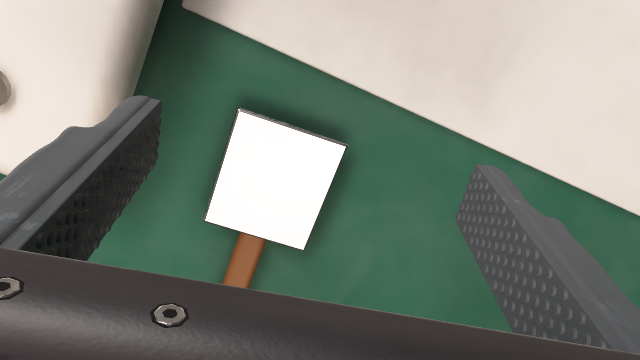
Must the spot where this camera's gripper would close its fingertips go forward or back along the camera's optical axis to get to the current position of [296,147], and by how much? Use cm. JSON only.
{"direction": "forward", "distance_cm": 4.7}

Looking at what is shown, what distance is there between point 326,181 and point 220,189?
0.161 ft

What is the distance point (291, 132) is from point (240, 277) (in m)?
0.084

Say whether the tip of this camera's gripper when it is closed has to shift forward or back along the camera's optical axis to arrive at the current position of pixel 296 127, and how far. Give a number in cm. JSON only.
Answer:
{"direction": "forward", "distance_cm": 4.4}

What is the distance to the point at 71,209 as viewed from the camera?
4.36 inches

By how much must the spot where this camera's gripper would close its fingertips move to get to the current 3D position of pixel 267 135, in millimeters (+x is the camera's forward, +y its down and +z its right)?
(44, -14, -22)

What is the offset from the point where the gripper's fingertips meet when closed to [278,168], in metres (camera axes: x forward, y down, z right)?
(0.051, 0.001, -0.018)

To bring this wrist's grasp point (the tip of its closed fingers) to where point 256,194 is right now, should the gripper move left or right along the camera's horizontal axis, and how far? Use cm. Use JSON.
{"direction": "left", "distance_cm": 2.8}

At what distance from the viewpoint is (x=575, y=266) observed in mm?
127

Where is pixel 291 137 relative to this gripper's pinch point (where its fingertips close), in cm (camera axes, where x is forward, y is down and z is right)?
(4.5, -1.3, -1.1)

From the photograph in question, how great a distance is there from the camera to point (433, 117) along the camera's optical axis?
236 millimetres

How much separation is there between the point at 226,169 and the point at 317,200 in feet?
0.146

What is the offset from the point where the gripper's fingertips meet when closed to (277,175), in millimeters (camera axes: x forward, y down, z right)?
(52, 4, -18)

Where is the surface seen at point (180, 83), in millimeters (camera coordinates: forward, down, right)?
(230, -43, -62)

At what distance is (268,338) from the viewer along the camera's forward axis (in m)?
0.067

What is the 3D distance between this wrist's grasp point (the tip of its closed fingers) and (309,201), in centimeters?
6.1

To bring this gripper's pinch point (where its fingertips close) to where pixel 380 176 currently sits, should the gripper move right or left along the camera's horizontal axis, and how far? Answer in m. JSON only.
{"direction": "right", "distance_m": 0.030}

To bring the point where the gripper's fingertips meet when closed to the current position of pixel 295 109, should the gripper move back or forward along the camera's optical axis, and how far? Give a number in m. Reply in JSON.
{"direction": "forward", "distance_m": 0.051}

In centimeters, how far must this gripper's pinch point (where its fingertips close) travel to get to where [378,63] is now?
6.5

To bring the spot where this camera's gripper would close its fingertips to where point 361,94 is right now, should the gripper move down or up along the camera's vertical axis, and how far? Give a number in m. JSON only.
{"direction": "up", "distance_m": 0.033}
